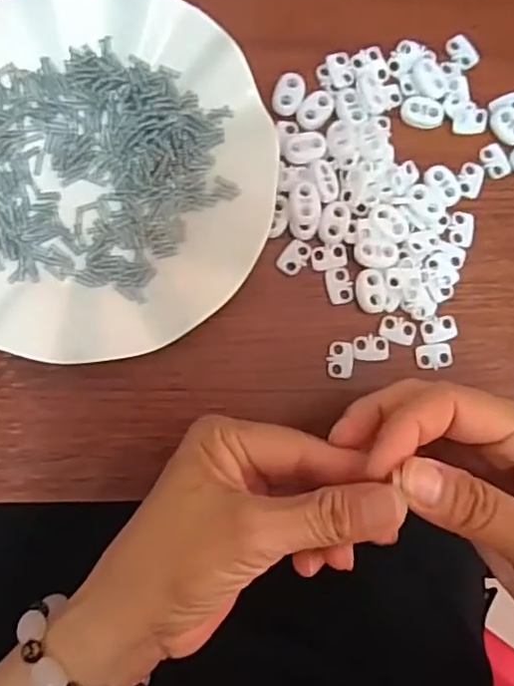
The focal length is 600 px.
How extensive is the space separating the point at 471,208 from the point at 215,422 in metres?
0.19

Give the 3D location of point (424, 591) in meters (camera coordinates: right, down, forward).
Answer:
(0.117, 0.174, 0.421)

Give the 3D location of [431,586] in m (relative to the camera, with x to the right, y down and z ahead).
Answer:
(0.122, 0.172, 0.425)

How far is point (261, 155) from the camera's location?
0.30 metres

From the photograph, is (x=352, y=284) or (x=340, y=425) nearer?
(x=340, y=425)

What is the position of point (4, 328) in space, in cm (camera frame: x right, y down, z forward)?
(-11.8, -0.7, 27.5)

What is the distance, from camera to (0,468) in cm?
28.5

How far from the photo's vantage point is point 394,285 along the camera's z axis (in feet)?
1.04

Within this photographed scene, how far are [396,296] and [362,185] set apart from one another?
6.0 cm

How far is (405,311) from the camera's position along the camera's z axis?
12.61 inches

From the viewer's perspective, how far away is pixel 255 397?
0.31 m

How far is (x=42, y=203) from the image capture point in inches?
11.75

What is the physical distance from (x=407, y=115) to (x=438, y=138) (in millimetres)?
21

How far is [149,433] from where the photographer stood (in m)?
0.29

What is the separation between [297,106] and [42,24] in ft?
0.44

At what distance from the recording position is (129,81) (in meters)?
0.30

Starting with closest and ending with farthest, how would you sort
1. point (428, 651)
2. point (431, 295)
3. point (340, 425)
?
point (340, 425) < point (431, 295) < point (428, 651)

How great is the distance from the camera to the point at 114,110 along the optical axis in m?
0.31

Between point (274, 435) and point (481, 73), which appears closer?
point (274, 435)

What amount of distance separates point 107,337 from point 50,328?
1.09 inches

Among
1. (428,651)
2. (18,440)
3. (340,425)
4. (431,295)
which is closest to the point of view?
(340,425)

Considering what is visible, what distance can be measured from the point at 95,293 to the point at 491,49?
252 millimetres
